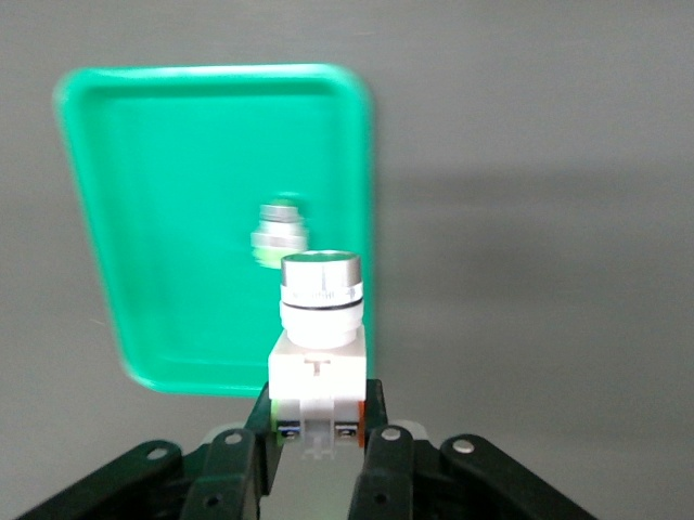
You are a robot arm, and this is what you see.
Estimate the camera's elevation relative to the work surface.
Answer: 38.6 centimetres
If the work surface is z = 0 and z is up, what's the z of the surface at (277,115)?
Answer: 0.0 centimetres
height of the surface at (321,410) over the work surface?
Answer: 28.1 centimetres
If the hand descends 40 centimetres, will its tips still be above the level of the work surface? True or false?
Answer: False
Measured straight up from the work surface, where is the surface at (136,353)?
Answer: 2.9 centimetres
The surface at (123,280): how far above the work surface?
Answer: 2.7 centimetres
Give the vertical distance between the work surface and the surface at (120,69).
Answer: 2.1 centimetres
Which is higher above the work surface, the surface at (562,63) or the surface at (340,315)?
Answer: The surface at (340,315)
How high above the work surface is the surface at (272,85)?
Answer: 1.9 centimetres
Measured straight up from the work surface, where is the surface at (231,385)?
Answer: 1.9 centimetres
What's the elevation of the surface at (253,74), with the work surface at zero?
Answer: 2.4 centimetres
